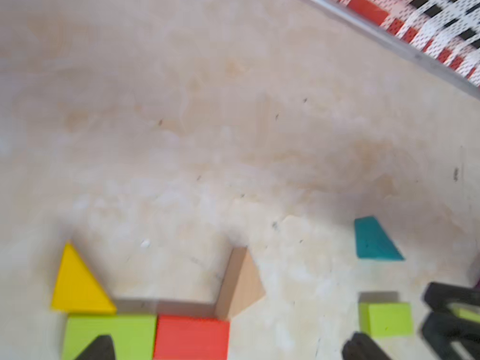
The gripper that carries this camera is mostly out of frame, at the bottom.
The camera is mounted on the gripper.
Operator: Is the tan block at x=242, y=292 beyond where the jaws end up after a 8 centimeters advance along their pointing direction?
Robot: Yes.
Operator: Which side of the fingers is the red block at x=191, y=339 on, and how far over? Measure in centimetres.
Robot: 2.9 to the left
Operator: How much approach distance remains between the fingertips and the red block at x=191, y=339? Measure in centimetres. Just the number.
Robot: 10.2
